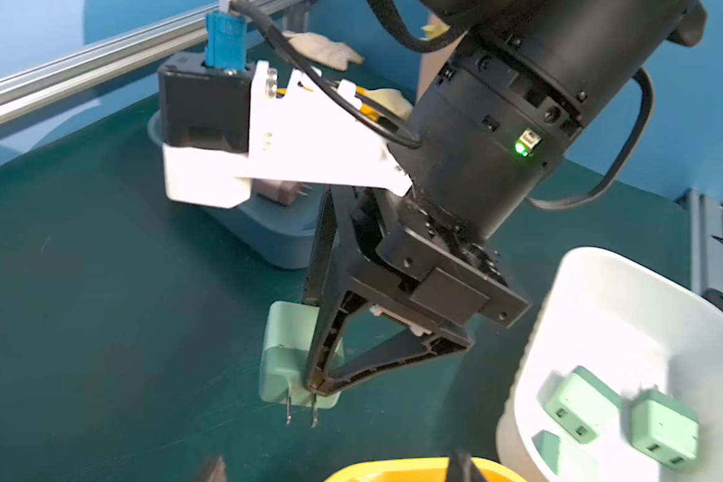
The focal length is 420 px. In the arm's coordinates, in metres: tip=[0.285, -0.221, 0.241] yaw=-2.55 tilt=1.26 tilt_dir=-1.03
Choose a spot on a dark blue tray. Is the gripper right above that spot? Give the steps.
Dark blue tray: at (264, 235)
Going straight down, the gripper lands: below the picture
Error right in the picture ≈ -0.042 m
Error up in the picture ≈ 0.231 m
Picture right, in the arm's axes = (cos(yaw), sin(yaw)) = (cos(-2.55), sin(-2.55)) = (-0.830, -0.558)
Picture up, in the arm's axes = (-sin(yaw), cos(yaw)) = (0.558, -0.830)
Move = error right × picture right + error up × picture up = -0.042 × (-0.830, -0.558) + 0.231 × (0.558, -0.830) = (0.164, -0.168) m
New position = tip + move = (0.285, -0.221) + (0.164, -0.168) = (0.449, -0.389) m
Length of the move = √(0.164² + (-0.168)²) = 0.235 m
Lined up (within 0.02 m)? 0.235 ≥ 0.02, so no
